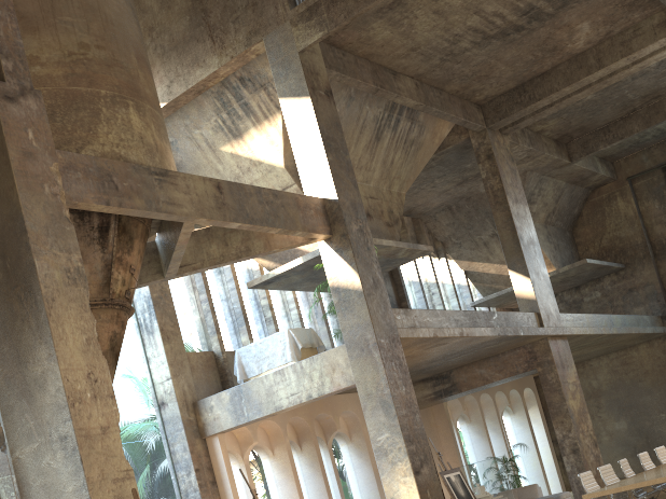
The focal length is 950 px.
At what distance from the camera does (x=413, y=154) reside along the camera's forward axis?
21693mm

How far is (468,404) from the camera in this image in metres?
26.6

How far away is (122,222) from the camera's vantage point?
13013 millimetres

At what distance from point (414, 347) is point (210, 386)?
4.24m

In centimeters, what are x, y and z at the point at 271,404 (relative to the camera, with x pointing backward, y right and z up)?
(-1677, -111, -276)

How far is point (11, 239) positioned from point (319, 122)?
7.42 meters

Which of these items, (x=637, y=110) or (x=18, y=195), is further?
(x=637, y=110)

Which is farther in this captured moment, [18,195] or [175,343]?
[175,343]

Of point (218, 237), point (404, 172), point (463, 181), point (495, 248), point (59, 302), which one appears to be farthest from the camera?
point (495, 248)

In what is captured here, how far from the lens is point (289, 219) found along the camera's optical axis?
14.9 metres

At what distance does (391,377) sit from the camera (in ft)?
49.4

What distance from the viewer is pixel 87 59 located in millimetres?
12736

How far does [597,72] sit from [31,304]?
49.5ft

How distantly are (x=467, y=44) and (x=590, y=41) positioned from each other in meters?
3.14

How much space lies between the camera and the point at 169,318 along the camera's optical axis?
60.0 feet

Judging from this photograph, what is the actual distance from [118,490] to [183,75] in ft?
34.0

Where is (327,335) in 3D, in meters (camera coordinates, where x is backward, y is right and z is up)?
(-22.19, -0.14, -2.01)

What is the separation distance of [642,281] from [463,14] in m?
14.1

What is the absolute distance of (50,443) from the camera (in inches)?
361

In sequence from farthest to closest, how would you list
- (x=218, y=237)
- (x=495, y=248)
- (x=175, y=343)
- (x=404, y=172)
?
(x=495, y=248) → (x=404, y=172) → (x=175, y=343) → (x=218, y=237)

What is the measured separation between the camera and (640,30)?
20.6m

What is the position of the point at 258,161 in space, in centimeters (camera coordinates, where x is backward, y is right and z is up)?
(-1850, -143, 164)

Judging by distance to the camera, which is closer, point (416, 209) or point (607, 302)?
point (416, 209)
